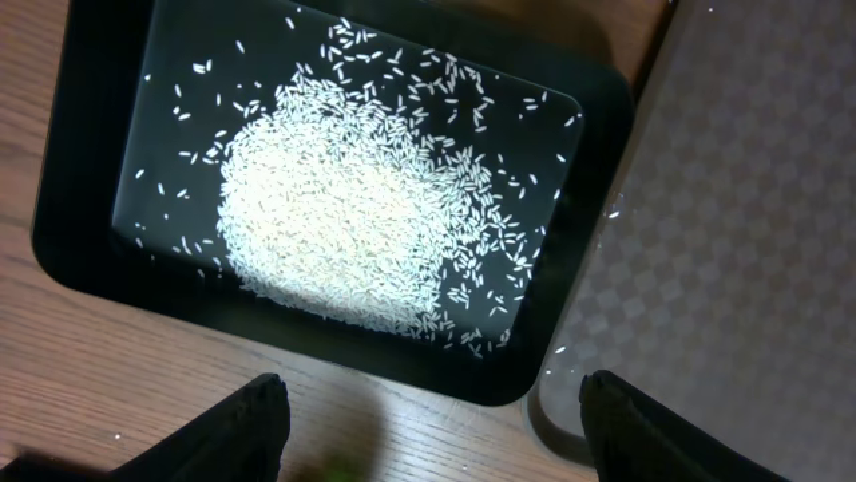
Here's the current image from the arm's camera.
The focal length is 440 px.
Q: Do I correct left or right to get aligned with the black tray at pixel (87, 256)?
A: left
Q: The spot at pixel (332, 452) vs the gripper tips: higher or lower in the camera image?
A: lower
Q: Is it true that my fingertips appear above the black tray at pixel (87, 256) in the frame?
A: no
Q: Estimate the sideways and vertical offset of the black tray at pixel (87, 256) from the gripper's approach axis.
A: left: 19.2 centimetres and down: 4.1 centimetres
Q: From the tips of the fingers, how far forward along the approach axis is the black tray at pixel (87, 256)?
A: 14.1 centimetres
